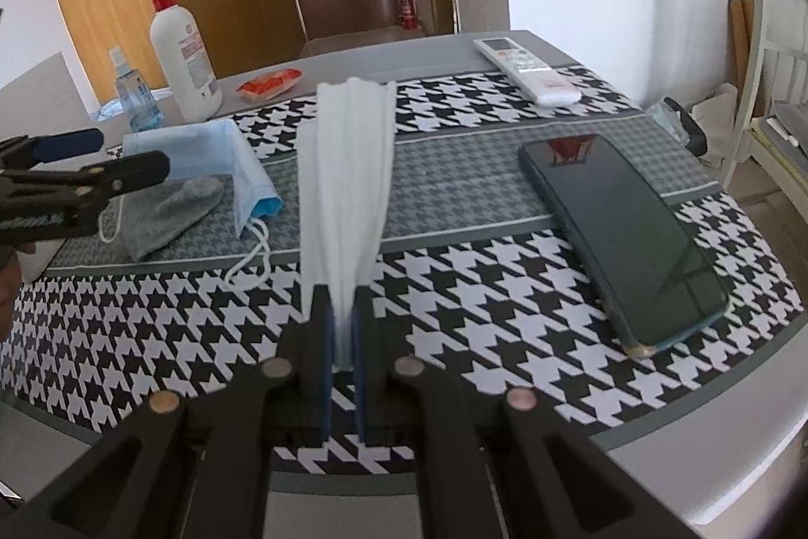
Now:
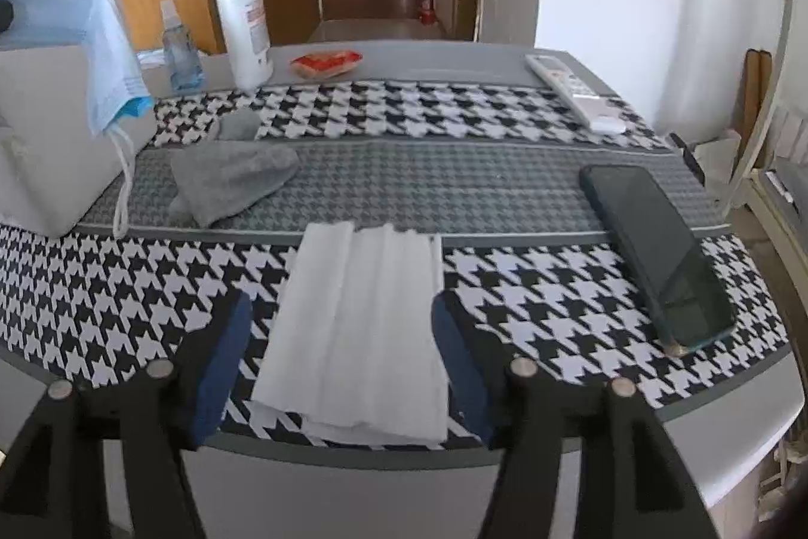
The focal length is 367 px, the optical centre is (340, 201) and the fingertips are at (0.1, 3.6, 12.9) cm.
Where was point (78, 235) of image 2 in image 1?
[46, 278]
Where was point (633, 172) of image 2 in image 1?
[588, 141]
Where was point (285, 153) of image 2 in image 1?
[208, 182]
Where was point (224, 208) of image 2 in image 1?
[153, 241]
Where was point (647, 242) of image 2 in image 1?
[597, 221]
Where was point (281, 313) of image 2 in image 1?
[190, 334]
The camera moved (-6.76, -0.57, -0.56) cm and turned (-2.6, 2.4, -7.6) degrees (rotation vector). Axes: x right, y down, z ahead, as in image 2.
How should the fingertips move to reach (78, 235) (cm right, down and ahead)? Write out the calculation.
Match in image 1: (46, 278)
Lens distortion: too large to triangulate
Estimated depth ≈ 24.4 cm
Right of the camera ≈ -21.5 cm
Down from the camera ≈ 2.8 cm
Offset = (right, down, depth) - fingertips = (-21.5, 2.8, 24.4) - (0.1, 3.6, 12.9) = (-21.6, -0.8, 11.5) cm
Between the fingers? no
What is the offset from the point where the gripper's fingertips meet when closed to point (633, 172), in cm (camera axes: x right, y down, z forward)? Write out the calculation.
Match in image 1: (588, 141)
Lens distortion: too large to triangulate
Estimated depth ≈ 22.7 cm
Right of the camera ≈ 24.0 cm
Down from the camera ≈ -2.3 cm
Offset = (right, down, depth) - fingertips = (24.0, -2.3, 22.7) - (0.1, 3.6, 12.9) = (23.9, -5.9, 9.8) cm
Between the fingers? no
